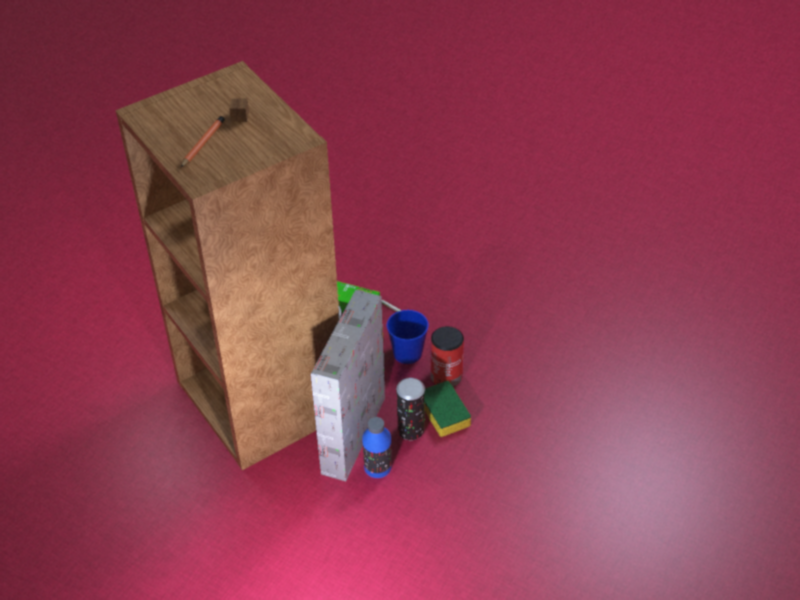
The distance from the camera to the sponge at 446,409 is 2.38 m.
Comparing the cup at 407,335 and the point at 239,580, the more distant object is the cup at 407,335.
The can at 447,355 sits 2.38 m from the camera.
